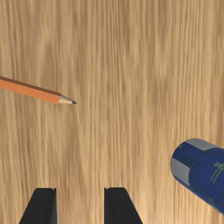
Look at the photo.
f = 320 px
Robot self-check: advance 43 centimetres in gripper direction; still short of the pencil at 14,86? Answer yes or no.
No
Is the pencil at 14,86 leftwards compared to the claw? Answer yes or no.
Yes
